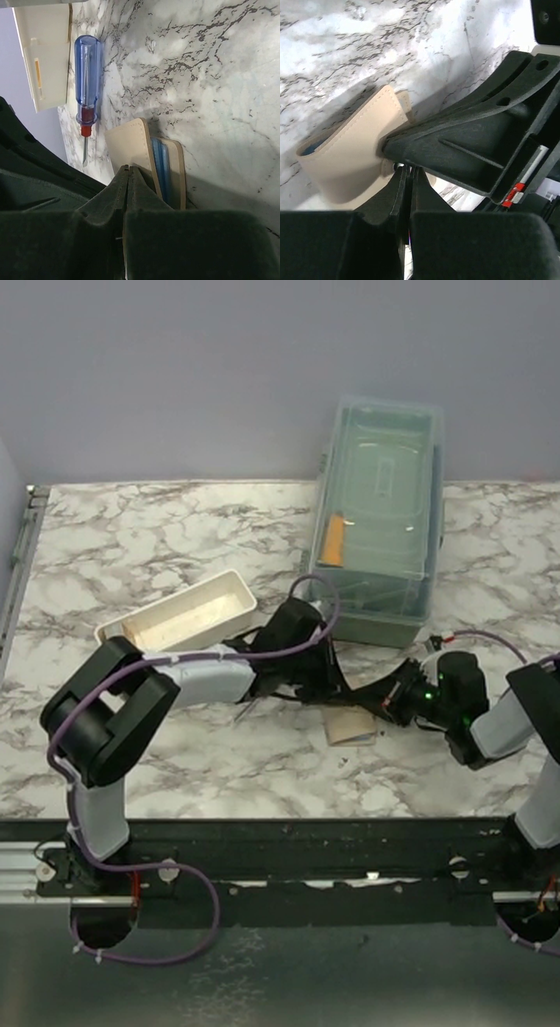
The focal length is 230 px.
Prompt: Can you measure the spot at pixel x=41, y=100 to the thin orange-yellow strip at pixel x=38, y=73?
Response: Somewhere around 3.4 in.

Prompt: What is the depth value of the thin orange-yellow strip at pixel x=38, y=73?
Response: It's about 13.8 in away.

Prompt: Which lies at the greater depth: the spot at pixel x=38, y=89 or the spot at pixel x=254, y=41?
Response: The spot at pixel x=38, y=89 sits farther back.

